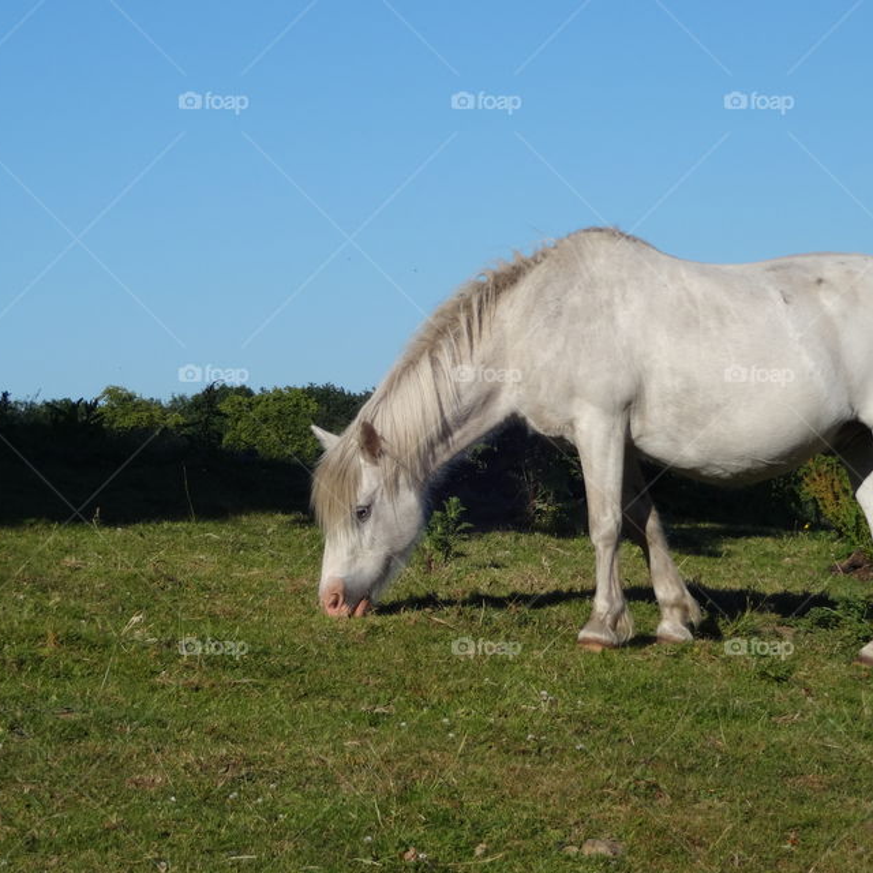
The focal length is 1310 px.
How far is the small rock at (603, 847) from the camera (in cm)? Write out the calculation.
Edges: (580, 847), (621, 849)
Real span ≈ 16.6 cm
Apparent span = √((621 - 580)² + (849 - 847)²) = 41 px
Distance = focal length × real span / apparent span = 1310 × 16.6 / 41 = 530.4 cm
